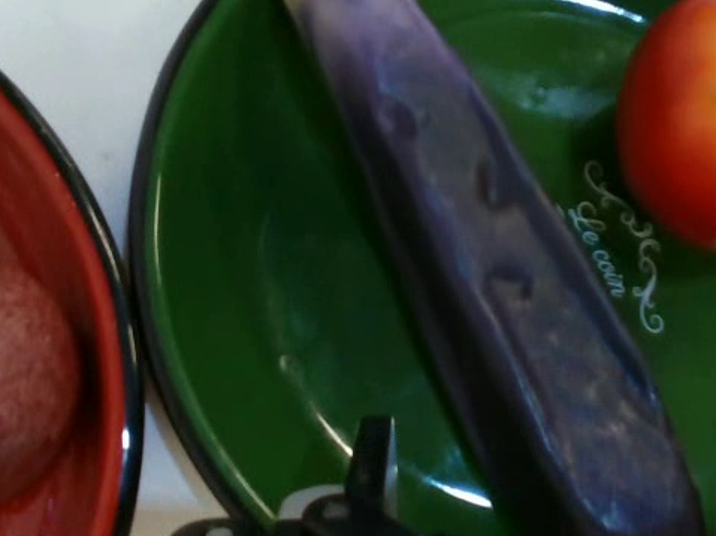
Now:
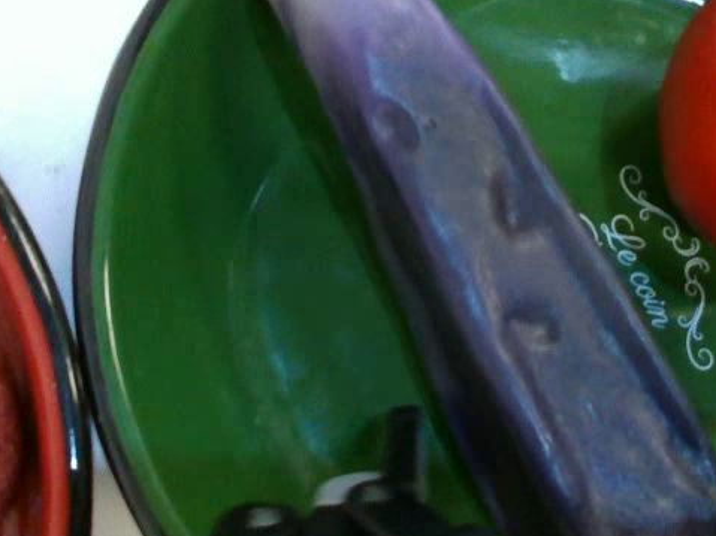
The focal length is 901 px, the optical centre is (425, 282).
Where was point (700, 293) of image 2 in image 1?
[652, 269]
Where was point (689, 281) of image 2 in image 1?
[643, 258]
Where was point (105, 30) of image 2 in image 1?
[148, 41]
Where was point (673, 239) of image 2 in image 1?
[629, 223]
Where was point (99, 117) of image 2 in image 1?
[151, 109]
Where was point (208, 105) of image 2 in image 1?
[239, 103]
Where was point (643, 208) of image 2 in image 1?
[604, 196]
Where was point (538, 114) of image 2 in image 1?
[516, 117]
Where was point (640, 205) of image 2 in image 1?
[601, 194]
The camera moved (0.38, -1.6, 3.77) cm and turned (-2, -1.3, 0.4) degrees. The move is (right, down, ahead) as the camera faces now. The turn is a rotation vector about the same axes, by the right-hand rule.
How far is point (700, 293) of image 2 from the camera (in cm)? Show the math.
Same point in image 1: (652, 269)
Lens distortion: small
Without the rotation = (652, 269) rotated by (2, 1.3, -0.4) degrees = (674, 236)
Disparity in y = 236 - 293 = -57 px
Pixels from centre = 236 - 282 = -46 px
Depth = (focal length * move down - pixels from centre * move ahead) / disparity = (901 * (-1.6) - (-46) * 3.77) / (-57) = (-1441.6 - (-173.42)) / (-57) = -1268.18 / (-57) = 22.2 cm
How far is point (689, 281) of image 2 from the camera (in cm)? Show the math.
Same point in image 1: (643, 258)
Lens distortion: small
Without the rotation = (643, 258) rotated by (2, 1.3, -0.4) degrees = (665, 225)
Disparity in y = 225 - 281 = -56 px
Pixels from centre = 225 - 282 = -57 px
Depth = (focal length * move down - pixels from centre * move ahead) / disparity = (901 * (-1.6) - (-57) * 3.77) / (-56) = (-1441.6 - (-214.89)) / (-56) = -1226.71 / (-56) = 21.9 cm
